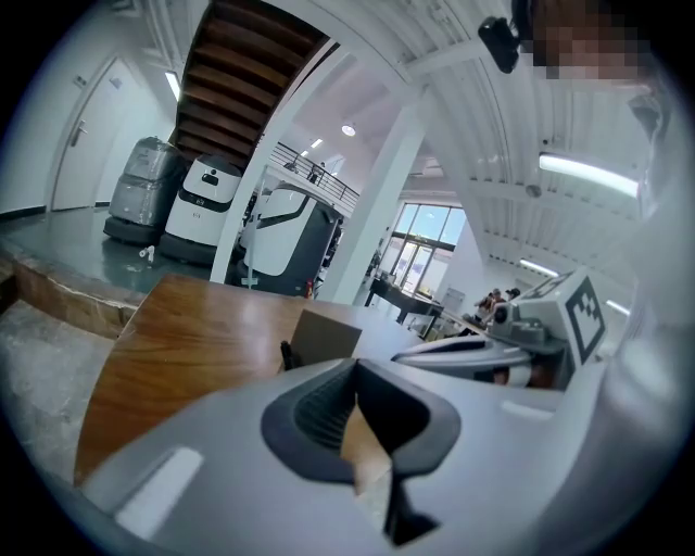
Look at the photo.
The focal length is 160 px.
Determine whether the white machine at 206,213 is positioned at a distance of less than 2 feet from the camera.
No.
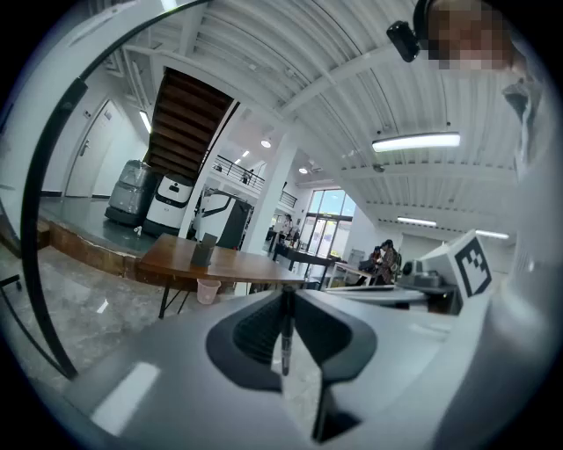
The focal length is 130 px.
Determine whether the point at 330,145 is positioned at a distance of less than 4 feet from the camera.
No.
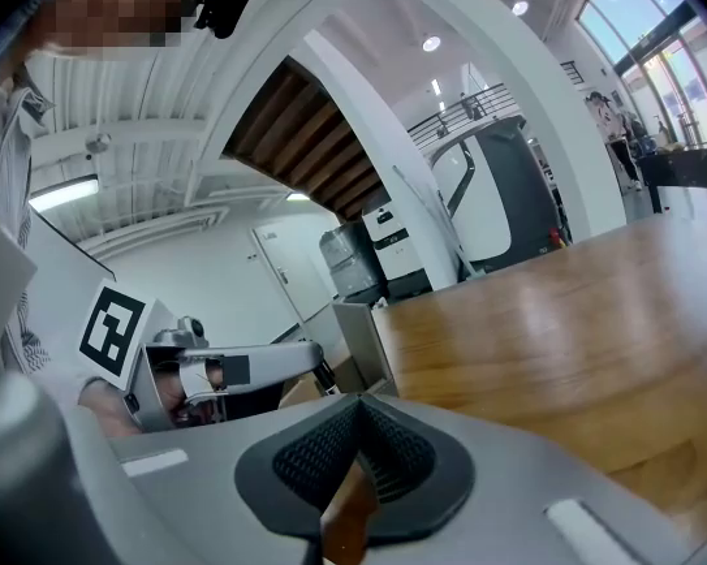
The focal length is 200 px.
Determine whether the point at 345,210 is positioned at a distance of less than 5.1 feet from the camera.
No.
